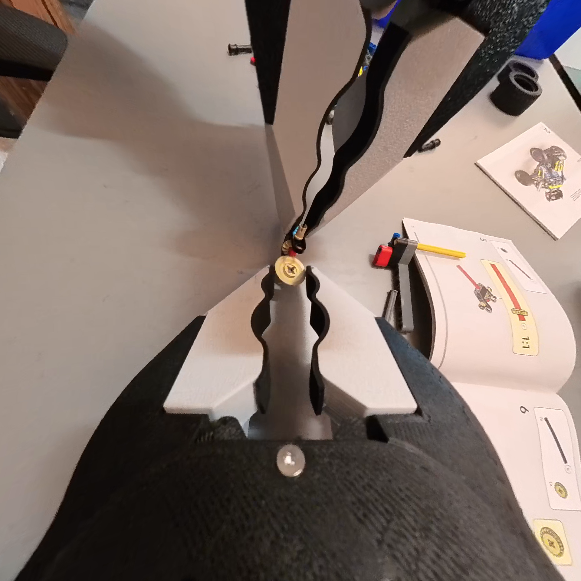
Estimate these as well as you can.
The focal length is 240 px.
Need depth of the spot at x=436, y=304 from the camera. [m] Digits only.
0.156
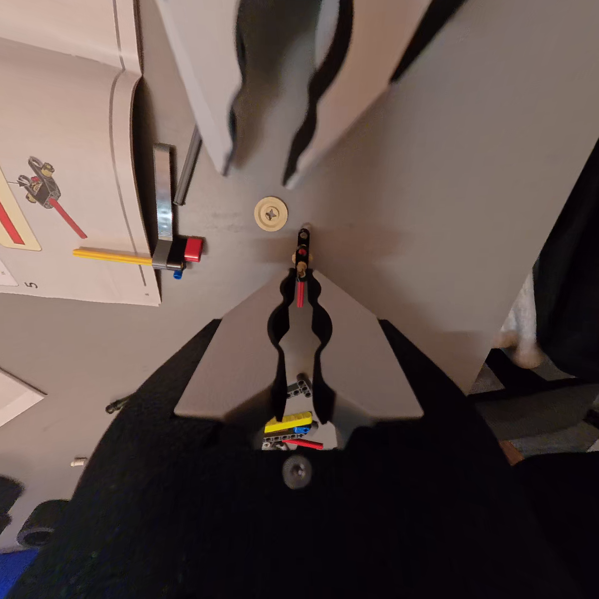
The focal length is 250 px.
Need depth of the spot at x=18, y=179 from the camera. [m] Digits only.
0.117
